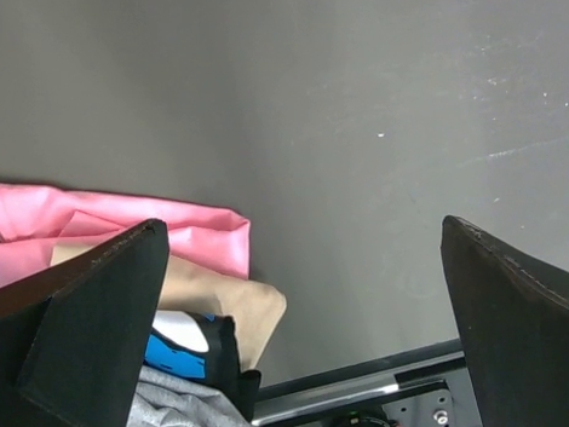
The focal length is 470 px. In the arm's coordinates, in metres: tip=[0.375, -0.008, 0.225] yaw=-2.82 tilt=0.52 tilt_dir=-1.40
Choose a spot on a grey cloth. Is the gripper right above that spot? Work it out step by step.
Grey cloth: pixel (184, 419)
Going straight down, the gripper lands at: (280, 95)
Offset right in the image ~ -0.074 m
Offset up in the image ~ -0.199 m
Image right, in the arm's axes = (cos(yaw), sin(yaw)) = (cos(-2.82), sin(-2.82)) = (-0.949, -0.316)
Image up, in the arm's axes = (-sin(yaw), cos(yaw)) = (0.316, -0.949)
Move = offset right * image right + offset up * image up = -0.074 * (-0.949, -0.316) + (-0.199) * (0.316, -0.949) = (0.007, 0.212) m
Goal = tip + move = (0.375, -0.008) + (0.007, 0.212) = (0.382, 0.204) m
Distance to move = sqrt(0.007**2 + 0.212**2) = 0.212 m
Lined up (within 0.02 m)? 0.212 >= 0.02, so no
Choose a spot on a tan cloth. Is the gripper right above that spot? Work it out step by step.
Tan cloth: pixel (197, 289)
Going straight down, the gripper lands at: (280, 95)
Offset right in the image ~ -0.065 m
Offset up in the image ~ -0.133 m
Image right, in the arm's axes = (cos(yaw), sin(yaw)) = (cos(-2.82), sin(-2.82)) = (-0.949, -0.316)
Image up, in the arm's axes = (-sin(yaw), cos(yaw)) = (0.316, -0.949)
Move = offset right * image right + offset up * image up = -0.065 * (-0.949, -0.316) + (-0.133) * (0.316, -0.949) = (0.020, 0.147) m
Goal = tip + move = (0.375, -0.008) + (0.020, 0.147) = (0.395, 0.139) m
Distance to move = sqrt(0.020**2 + 0.147**2) = 0.148 m
Lined up (within 0.02 m)? 0.148 >= 0.02, so no
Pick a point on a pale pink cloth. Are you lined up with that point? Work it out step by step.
Pale pink cloth: pixel (30, 219)
Going straight down, the gripper lands at: (280, 95)
Offset right in the image ~ -0.189 m
Offset up in the image ~ -0.086 m
Image right, in the arm's axes = (cos(yaw), sin(yaw)) = (cos(-2.82), sin(-2.82)) = (-0.949, -0.316)
Image up, in the arm's axes = (-sin(yaw), cos(yaw)) = (0.316, -0.949)
Move = offset right * image right + offset up * image up = -0.189 * (-0.949, -0.316) + (-0.086) * (0.316, -0.949) = (0.152, 0.141) m
Goal = tip + move = (0.375, -0.008) + (0.152, 0.141) = (0.527, 0.133) m
Distance to move = sqrt(0.152**2 + 0.141**2) = 0.207 m
Lined up (within 0.02 m)? 0.207 >= 0.02, so no
